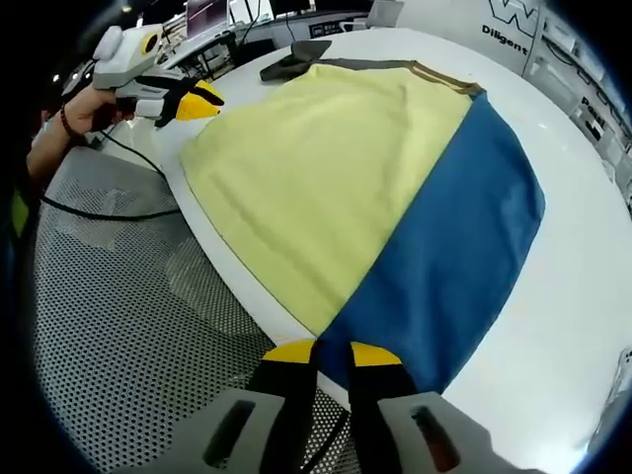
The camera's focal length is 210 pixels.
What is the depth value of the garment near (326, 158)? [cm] 17.2cm.
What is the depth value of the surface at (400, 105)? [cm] 19.7cm.
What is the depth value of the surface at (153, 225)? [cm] 16.0cm.
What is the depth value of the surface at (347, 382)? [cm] 11.0cm.
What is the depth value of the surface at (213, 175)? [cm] 18.4cm.
